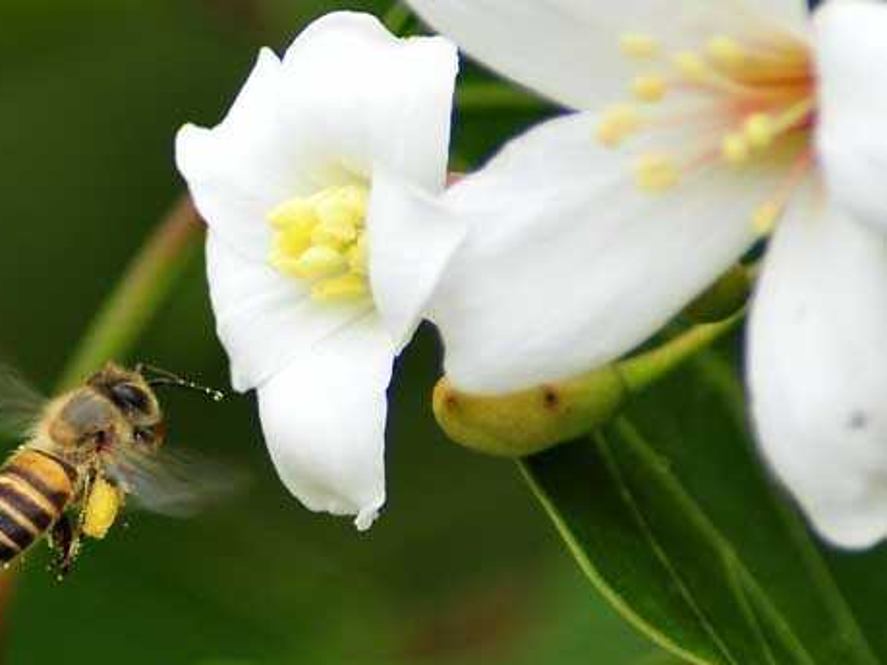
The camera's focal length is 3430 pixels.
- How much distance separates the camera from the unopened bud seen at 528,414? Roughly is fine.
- 0.18 meters
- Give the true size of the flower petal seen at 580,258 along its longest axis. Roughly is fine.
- 0.02 meters
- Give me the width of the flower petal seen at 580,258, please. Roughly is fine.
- 0.01 meters
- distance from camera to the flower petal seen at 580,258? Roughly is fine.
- 0.17 meters
